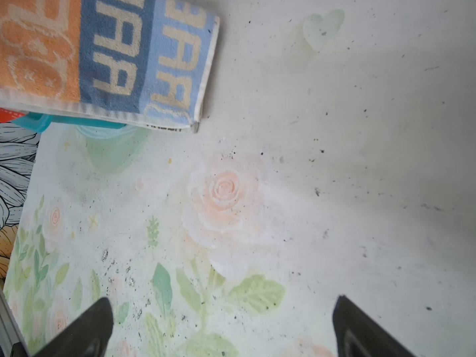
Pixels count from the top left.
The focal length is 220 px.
Prompt: image from the wrist: is it up or down to get on the towel at [64, 39]
Response: Up, in its own frame.

Prompt: Say whether the towel at [64, 39] is left of the gripper. Return a boolean.
Response: true

Prompt: If the hand keeps moving straight where it points, how far until the fingertips are level with the towel at [64, 39]?
Response: The towel at [64, 39]: 0.17 metres.

